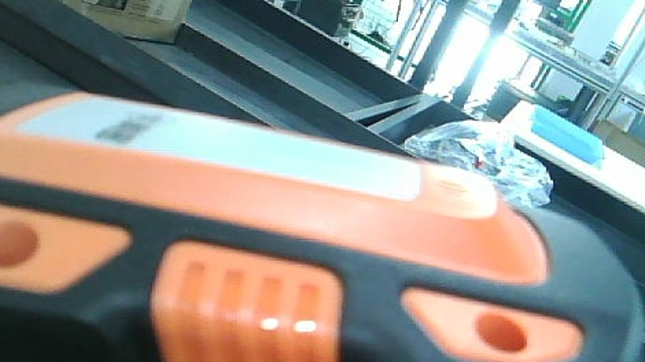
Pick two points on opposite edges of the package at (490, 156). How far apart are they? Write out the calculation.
Real span ≈ 28.8 cm
Edge pixels: (434, 127), (551, 188)
Apparent span = √((551 − 434)² + (188 − 127)²) = 132 px
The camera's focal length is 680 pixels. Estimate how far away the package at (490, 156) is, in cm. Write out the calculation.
Depth = focal length × real span / apparent span = 680 × 28.8 / 132 = 148.4 cm
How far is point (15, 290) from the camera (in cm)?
6.6
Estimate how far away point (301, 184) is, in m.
0.082
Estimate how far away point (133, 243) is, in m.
0.069
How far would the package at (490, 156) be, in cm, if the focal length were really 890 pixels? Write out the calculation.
Depth = focal length × real span / apparent span = 890 × 28.8 / 132 = 194.2 cm
